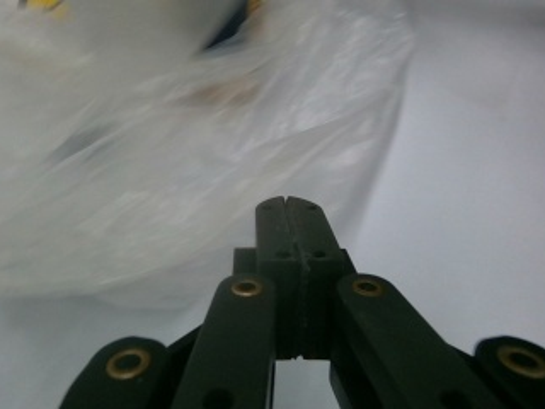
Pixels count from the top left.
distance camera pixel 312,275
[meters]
0.078
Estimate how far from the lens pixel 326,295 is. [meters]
0.079
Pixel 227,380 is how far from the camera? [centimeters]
4.9
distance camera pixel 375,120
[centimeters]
24.0
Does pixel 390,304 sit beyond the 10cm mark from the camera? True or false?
false
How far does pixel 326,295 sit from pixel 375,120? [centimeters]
18.5
